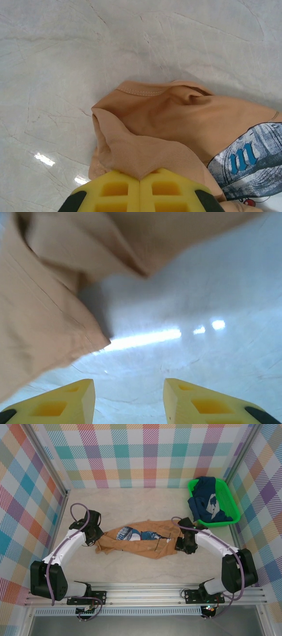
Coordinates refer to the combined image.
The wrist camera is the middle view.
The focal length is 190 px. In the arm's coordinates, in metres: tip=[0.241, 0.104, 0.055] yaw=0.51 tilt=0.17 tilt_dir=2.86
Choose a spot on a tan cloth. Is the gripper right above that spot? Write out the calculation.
Tan cloth: at (31, 321)
Spot straight below the gripper: (135, 344)
Gap right in the picture ≈ -0.065 m
Gap up in the picture ≈ 0.024 m
Picture right, in the arm's axes = (cos(yaw), sin(yaw)) = (cos(0.51), sin(0.51)) = (0.873, 0.488)
Picture up, in the arm's axes = (-sin(yaw), cos(yaw)) = (-0.488, 0.873)
Move = gap right × picture right + gap up × picture up = -0.065 × (0.873, 0.488) + 0.024 × (-0.488, 0.873) = (-0.068, -0.011) m
Goal = tip + move = (0.241, 0.104) + (-0.068, -0.011) = (0.173, 0.093) m
Distance to move = √((-0.068)² + (-0.011)²) = 0.069 m
Lined up (within 0.02 m)? 0.069 ≥ 0.02, so no
